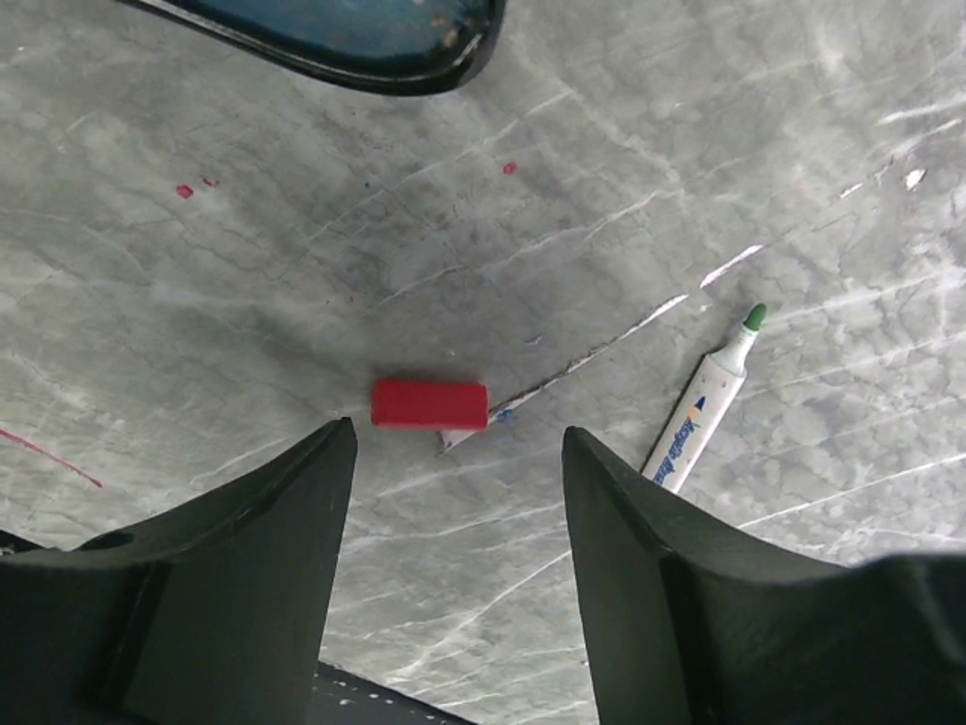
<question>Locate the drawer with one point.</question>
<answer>No drawer in view, so I can't say.</answer>
<question>green-tipped pen visible? Reply YES or NO.</question>
<answer>YES</answer>
